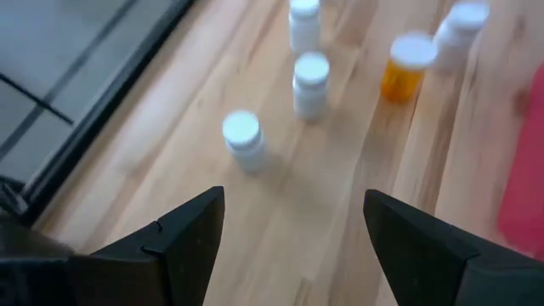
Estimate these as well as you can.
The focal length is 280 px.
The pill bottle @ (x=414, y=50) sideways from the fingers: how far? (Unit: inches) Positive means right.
5.2

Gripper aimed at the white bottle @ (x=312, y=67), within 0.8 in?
no

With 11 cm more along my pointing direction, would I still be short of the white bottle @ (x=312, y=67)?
yes

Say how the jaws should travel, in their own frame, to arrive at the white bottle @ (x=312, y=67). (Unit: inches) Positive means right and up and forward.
(1.1, 1.7, 7.7)

